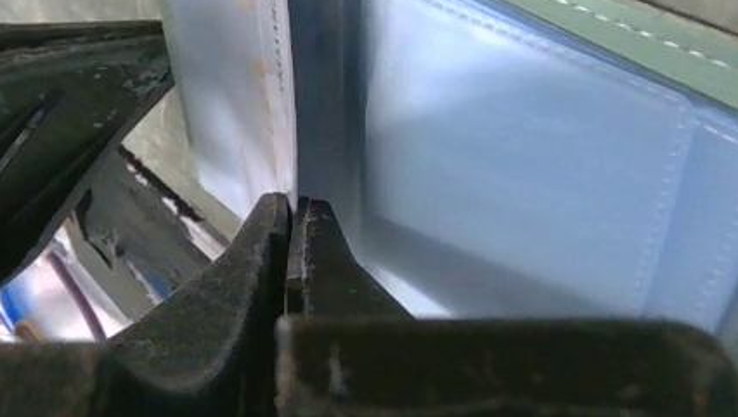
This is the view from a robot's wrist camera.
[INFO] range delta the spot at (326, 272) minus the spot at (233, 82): -66 millimetres
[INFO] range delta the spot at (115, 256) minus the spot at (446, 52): 234 millimetres
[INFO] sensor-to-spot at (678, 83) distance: 96 millimetres
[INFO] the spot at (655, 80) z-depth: 97 millimetres
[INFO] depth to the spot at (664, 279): 108 millimetres
